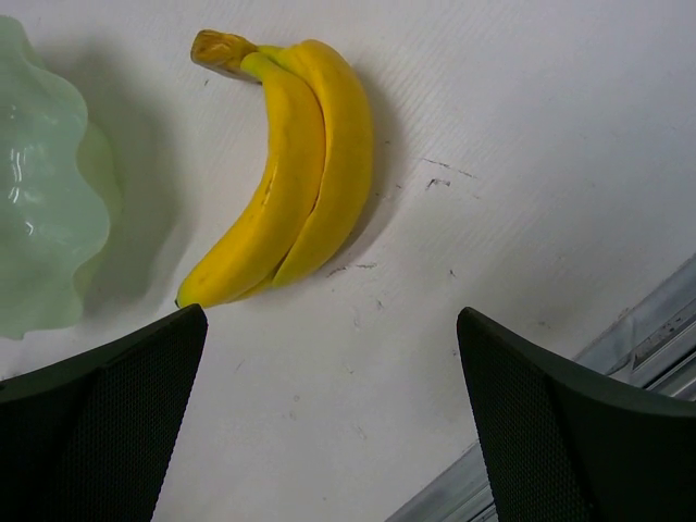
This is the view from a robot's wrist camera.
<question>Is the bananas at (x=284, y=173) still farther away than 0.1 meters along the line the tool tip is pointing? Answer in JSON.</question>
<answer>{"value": false}</answer>
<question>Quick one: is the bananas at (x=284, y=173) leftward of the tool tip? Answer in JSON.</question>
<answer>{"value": true}</answer>
